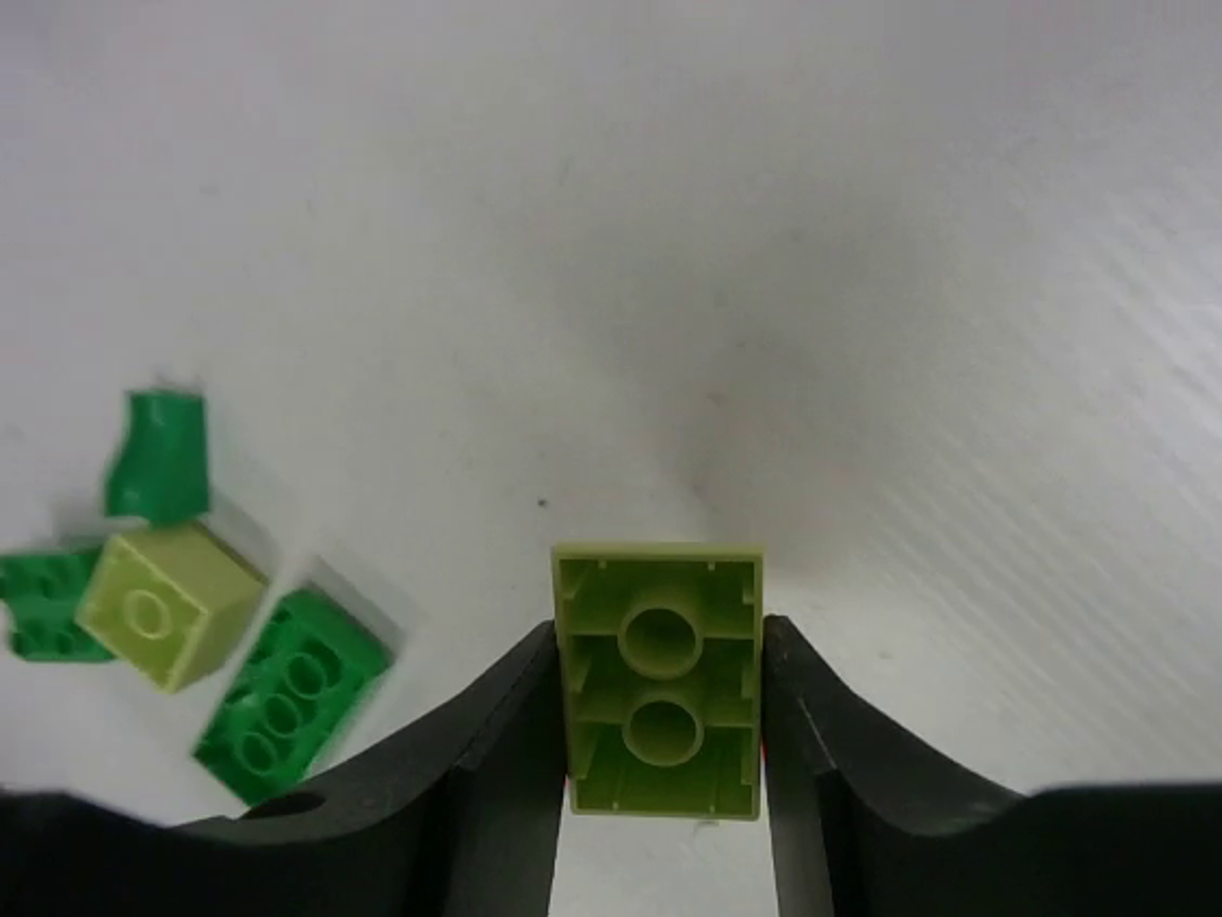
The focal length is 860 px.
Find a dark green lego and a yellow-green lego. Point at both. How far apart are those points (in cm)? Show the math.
Dark green lego: at (315, 662), depth ≈ 22.0 cm
Yellow-green lego: at (170, 601), depth ≈ 21.7 cm
Difference in the image plane ≈ 4.0 cm
Depth difference = 22.0 − 21.7 = 0.3 cm
Straight-line distance = √(difference in the image plane² + depth difference²) = √(4.0² + 0.3²) = 4.0 cm
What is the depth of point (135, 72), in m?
0.20
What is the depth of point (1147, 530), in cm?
17.1
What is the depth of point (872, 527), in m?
0.19
